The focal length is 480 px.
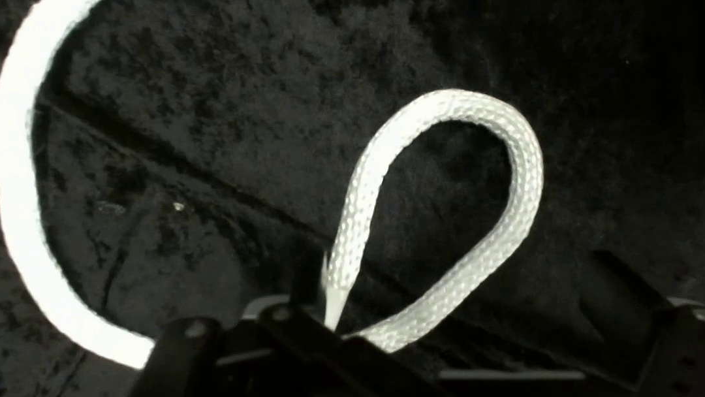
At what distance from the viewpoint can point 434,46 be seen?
21.6 centimetres

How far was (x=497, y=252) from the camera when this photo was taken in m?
0.215

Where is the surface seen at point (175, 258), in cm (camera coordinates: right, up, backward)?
(-7.9, -2.7, -21.7)

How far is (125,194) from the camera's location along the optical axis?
0.697 ft

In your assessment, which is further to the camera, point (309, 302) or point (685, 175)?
point (685, 175)

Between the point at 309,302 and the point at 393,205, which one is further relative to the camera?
the point at 393,205

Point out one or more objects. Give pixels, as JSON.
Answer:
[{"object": "white braided rope", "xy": [526, 173]}]

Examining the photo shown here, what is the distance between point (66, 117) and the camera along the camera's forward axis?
20.7 centimetres

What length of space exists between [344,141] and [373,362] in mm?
139

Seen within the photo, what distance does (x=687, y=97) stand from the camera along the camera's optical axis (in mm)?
223

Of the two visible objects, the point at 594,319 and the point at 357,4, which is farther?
the point at 357,4

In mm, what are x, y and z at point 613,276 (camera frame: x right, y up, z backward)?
(76, -23, -138)

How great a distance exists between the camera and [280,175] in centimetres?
21.6

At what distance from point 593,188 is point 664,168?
36 mm

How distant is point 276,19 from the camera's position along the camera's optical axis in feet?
0.688

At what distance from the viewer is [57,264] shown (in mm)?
213

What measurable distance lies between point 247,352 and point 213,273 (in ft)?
0.374

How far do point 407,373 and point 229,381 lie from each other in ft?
0.152
